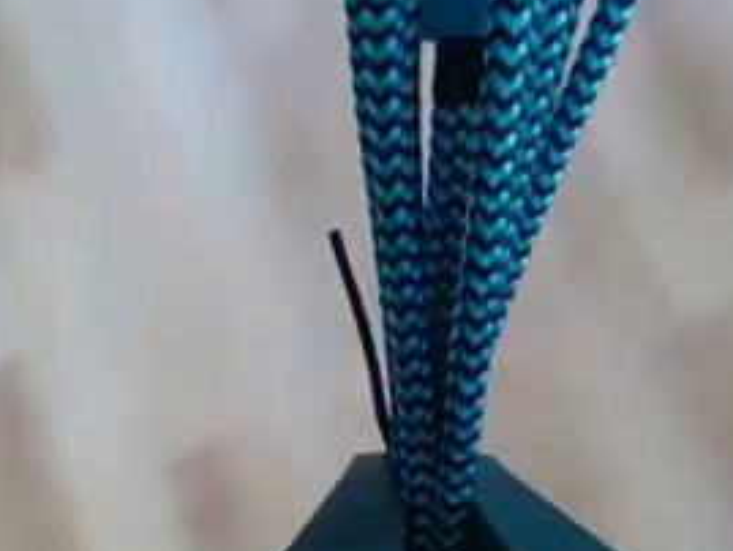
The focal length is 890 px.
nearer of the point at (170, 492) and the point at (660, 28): point at (170, 492)
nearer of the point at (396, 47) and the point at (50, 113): point at (396, 47)
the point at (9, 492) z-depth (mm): 303
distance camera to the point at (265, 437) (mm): 311
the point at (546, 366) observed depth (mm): 320
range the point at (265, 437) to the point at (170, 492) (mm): 38
